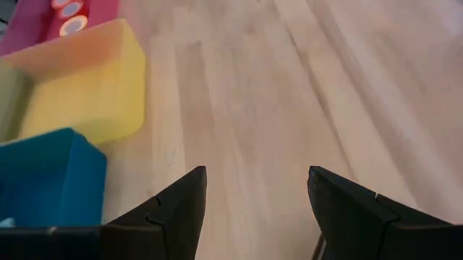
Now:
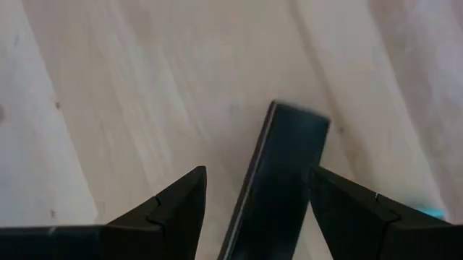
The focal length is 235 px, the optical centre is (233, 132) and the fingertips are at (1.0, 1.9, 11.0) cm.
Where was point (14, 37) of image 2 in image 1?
[172, 152]
